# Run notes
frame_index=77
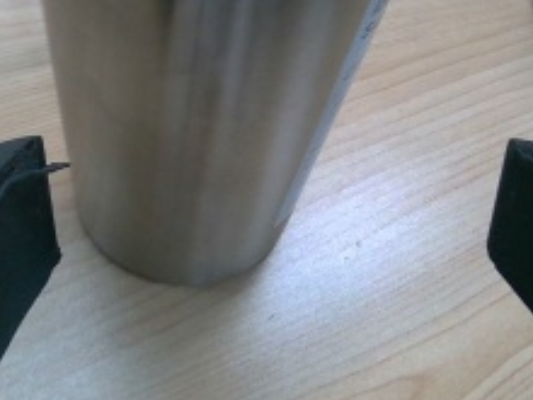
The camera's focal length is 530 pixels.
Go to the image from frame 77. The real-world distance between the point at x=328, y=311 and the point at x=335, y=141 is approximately 8.3 cm.
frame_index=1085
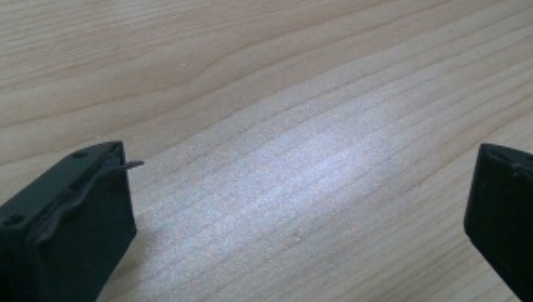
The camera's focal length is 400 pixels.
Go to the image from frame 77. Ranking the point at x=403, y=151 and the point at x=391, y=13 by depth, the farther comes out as the point at x=391, y=13.
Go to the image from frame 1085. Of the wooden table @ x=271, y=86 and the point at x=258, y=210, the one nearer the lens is the point at x=258, y=210.
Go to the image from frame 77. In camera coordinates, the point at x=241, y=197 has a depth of 15.3 cm.
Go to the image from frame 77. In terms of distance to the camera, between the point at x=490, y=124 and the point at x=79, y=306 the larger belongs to the point at x=490, y=124.
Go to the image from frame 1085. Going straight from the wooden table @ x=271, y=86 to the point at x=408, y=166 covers 5.6 cm.
